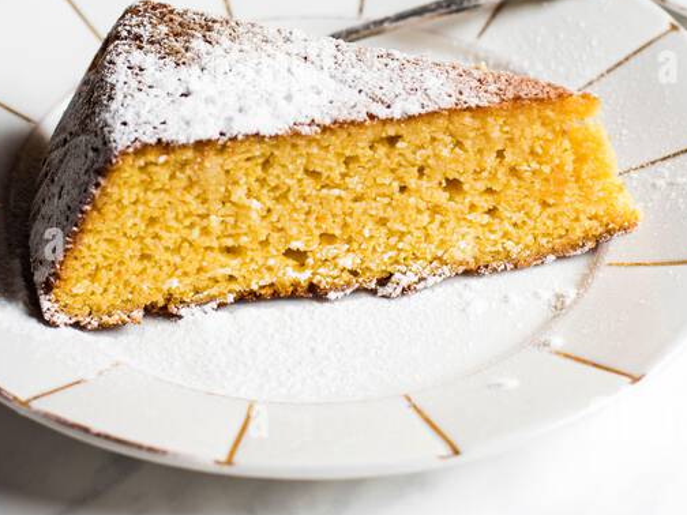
I'd like the distance from the camera to the slice of orange cake at x=300, y=172. (in inches)
20.5 in

the depth at the white dessert plate at x=307, y=349? (in inches)
19.8 in

Please report the distance between the lens and the point at x=12, y=141. (in inches)
21.5 in

